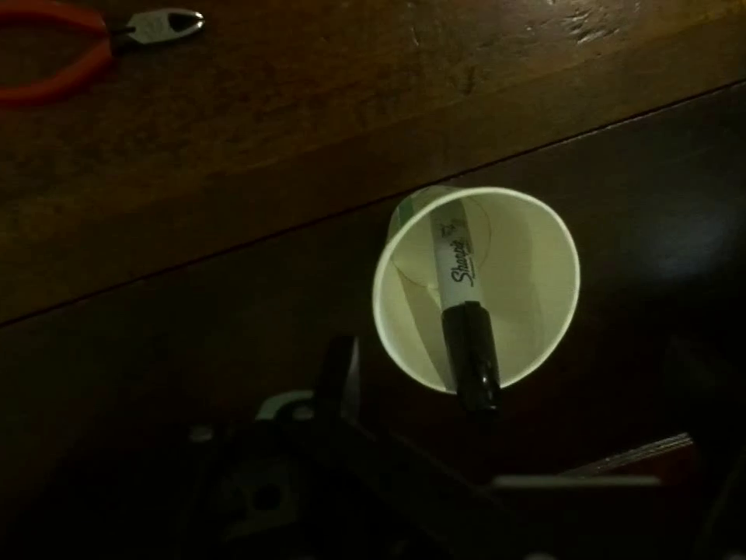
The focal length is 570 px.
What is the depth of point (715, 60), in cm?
32.6
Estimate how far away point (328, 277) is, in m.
0.341
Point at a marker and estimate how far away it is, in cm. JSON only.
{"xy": [468, 331], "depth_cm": 24.7}
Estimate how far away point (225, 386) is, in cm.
35.6
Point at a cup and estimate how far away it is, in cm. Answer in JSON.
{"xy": [526, 261], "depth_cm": 28.2}
